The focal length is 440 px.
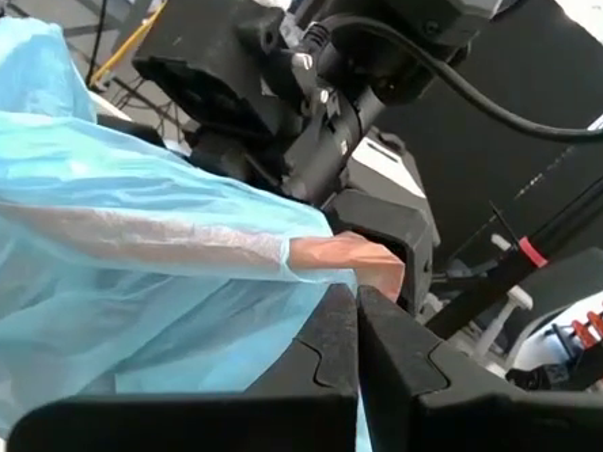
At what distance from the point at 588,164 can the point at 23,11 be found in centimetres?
319.3

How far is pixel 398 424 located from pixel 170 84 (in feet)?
0.459

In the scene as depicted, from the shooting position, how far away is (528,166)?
2.378m

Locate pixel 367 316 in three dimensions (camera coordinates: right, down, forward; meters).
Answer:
(0.013, 0.018, 0.085)

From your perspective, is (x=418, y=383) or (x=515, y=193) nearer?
(x=418, y=383)

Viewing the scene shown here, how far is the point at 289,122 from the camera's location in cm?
17.4

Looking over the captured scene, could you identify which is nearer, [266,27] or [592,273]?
[266,27]

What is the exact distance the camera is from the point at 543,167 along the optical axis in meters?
2.361

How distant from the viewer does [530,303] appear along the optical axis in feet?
6.253

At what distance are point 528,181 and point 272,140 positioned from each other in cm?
258.5

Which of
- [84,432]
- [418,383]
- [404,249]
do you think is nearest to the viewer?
[84,432]

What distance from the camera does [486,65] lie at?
2.212m

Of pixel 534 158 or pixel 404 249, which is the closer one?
pixel 404 249

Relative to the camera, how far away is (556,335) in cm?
330.5

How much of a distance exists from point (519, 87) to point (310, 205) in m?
2.381

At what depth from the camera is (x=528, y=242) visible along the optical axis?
612mm

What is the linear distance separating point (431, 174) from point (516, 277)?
195.4 centimetres

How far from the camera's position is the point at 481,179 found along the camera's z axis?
245.9 cm

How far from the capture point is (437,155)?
2.455m

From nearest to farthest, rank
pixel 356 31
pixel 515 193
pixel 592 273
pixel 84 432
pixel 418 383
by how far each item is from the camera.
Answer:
1. pixel 84 432
2. pixel 418 383
3. pixel 356 31
4. pixel 592 273
5. pixel 515 193

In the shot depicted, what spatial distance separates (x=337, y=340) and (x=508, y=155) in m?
2.598

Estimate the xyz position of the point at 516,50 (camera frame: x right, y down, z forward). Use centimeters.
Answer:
(106.9, -87.0, 214.2)

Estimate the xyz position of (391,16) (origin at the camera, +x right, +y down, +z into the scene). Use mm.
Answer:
(37, -85, 178)
